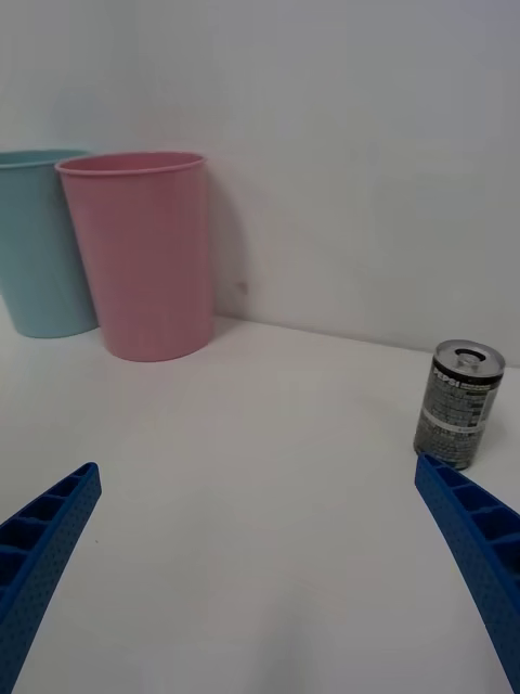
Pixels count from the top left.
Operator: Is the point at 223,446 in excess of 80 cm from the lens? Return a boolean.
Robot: False
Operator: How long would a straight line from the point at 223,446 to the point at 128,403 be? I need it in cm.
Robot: 12.9 cm
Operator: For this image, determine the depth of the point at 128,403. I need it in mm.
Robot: 463 mm
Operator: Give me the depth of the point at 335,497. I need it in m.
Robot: 0.342 m
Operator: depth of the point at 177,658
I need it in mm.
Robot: 246 mm
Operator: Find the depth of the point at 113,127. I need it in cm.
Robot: 55.8 cm
